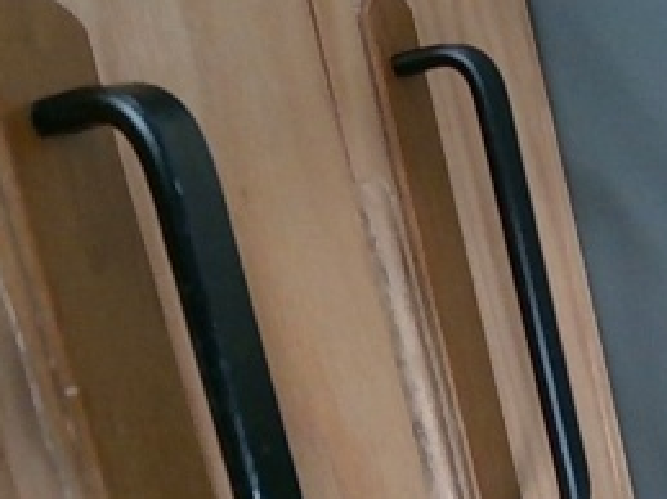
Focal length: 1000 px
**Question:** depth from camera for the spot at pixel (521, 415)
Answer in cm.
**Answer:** 35.2 centimeters

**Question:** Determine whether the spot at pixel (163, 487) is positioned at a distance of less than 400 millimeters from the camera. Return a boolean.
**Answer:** true

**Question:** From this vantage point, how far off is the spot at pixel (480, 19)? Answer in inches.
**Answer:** 15.1 inches

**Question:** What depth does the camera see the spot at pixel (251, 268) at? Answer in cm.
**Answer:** 24.6 centimeters

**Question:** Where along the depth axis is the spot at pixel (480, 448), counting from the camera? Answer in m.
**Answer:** 0.327 meters

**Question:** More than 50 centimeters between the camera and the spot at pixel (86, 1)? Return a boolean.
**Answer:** false

